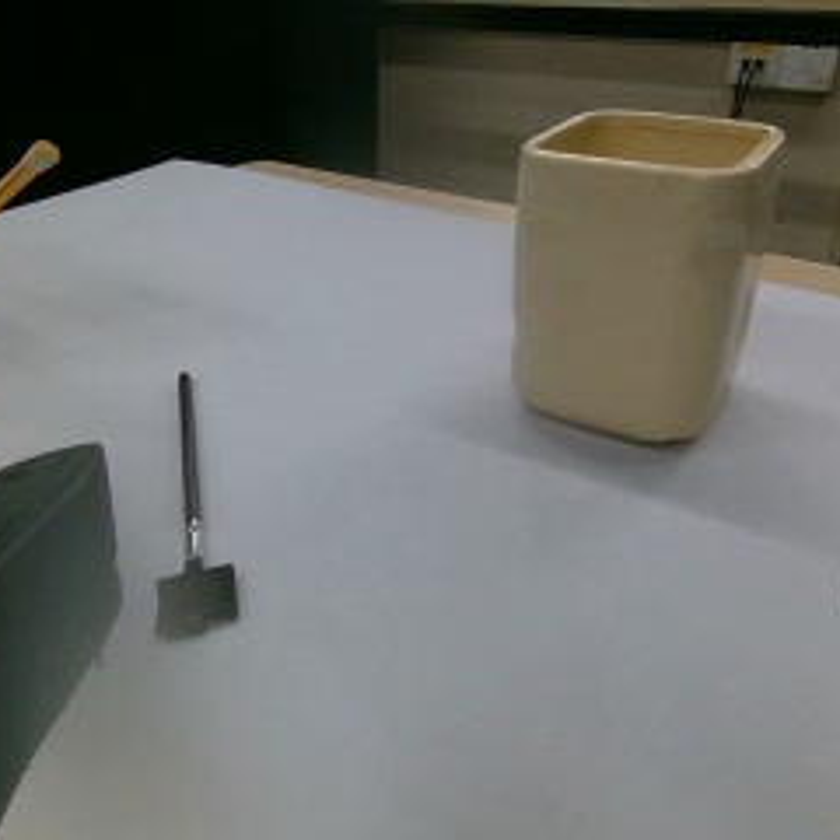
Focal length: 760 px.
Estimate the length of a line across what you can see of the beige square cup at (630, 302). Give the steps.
Actual size ≈ 13.3 cm
Edges: (612, 433), (656, 114)
Apparent size = √((656 - 612)² + (433 - 114)²) = 322 px
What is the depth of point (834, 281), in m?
0.478
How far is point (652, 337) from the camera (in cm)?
26.8
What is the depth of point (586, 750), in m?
0.192
